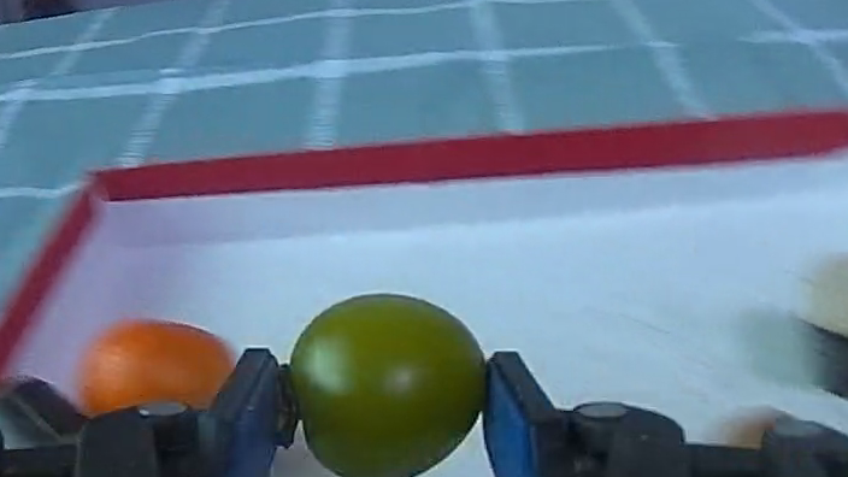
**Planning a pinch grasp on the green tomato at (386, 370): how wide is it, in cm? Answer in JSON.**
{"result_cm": 3.0}

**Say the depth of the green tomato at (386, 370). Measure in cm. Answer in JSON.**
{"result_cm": 13.0}

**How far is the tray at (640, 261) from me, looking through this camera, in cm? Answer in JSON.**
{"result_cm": 29.6}

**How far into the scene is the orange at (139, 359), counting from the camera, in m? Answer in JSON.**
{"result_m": 0.222}

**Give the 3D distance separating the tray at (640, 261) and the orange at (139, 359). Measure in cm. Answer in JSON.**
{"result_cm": 16.9}

